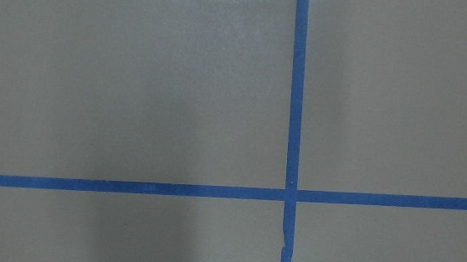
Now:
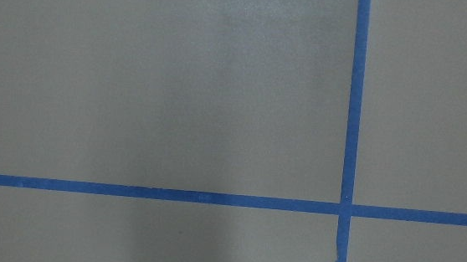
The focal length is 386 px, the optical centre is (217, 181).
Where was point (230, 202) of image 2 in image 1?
[176, 191]
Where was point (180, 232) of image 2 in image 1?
[126, 224]
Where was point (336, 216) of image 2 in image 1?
[282, 202]
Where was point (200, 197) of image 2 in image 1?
[145, 187]
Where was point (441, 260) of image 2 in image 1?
[385, 242]
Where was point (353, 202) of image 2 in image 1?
[298, 188]
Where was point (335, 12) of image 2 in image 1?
out of view
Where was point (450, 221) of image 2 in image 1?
[393, 203]
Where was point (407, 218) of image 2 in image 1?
[352, 202]
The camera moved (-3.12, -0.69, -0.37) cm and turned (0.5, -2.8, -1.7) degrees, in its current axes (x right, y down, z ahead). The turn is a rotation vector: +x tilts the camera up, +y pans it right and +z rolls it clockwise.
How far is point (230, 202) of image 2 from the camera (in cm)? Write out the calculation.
In image 1: (176, 191)
Lens distortion: small
Corrected for the turn = (176, 191) rotated by (-0.5, 2.8, 1.7) degrees = (195, 193)
Parallax in x = 195 - 230 = -35 px
Pixels from centre = 195 - 217 = -22 px
Depth = (focal length * move right - pixels from centre * move ahead) / parallax = (386 * (-3.12) - (-22) * (-0.37)) / (-35) = (-1204.32 - 8.14) / (-35) = -1212.46 / (-35) = 34.6 cm
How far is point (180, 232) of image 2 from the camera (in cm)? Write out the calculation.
In image 1: (126, 224)
Lens distortion: small
Corrected for the turn = (126, 224) rotated by (-0.5, 2.8, 1.7) degrees = (144, 225)
Parallax in x = 144 - 180 = -36 px
Pixels from centre = 144 - 217 = -73 px
Depth = (focal length * move right - pixels from centre * move ahead) / parallax = (386 * (-3.12) - (-73) * (-0.37)) / (-36) = (-1204.32 - 27.01) / (-36) = -1231.33 / (-36) = 34.2 cm
